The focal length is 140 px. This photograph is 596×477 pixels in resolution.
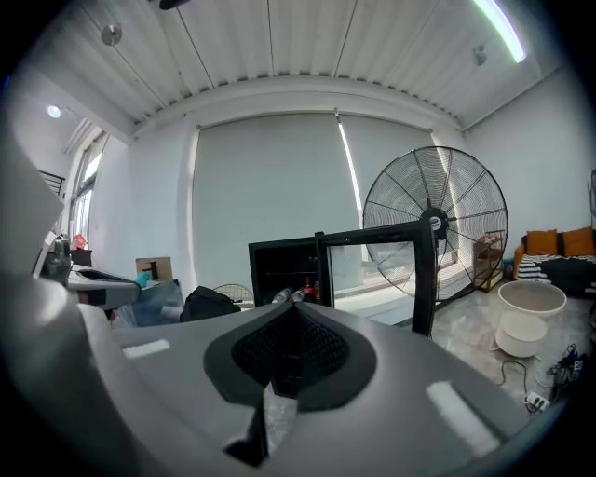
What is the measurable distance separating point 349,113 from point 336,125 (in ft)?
1.105

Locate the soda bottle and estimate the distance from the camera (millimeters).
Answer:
(308, 287), 818 millimeters

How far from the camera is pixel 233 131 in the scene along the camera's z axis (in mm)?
1412

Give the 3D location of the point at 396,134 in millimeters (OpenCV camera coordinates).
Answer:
(1388, -1387, 1480)

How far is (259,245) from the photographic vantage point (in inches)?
27.83

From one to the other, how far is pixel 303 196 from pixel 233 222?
2.475 feet

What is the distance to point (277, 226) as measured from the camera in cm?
136.6

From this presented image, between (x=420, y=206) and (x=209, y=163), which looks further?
(x=209, y=163)

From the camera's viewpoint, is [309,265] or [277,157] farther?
[277,157]

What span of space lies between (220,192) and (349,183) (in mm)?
1390

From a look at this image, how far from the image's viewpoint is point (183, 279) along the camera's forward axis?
1.122 metres

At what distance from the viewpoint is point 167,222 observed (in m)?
1.119

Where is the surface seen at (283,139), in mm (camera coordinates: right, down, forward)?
(-150, -1077, 1425)

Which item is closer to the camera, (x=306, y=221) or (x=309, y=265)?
(x=309, y=265)

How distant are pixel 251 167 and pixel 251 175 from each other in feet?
0.332

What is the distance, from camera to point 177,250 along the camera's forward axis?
110.8 centimetres

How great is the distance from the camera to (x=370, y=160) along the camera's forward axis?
4.714ft

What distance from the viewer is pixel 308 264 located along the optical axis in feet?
2.439

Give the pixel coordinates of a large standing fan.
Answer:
(434,224)
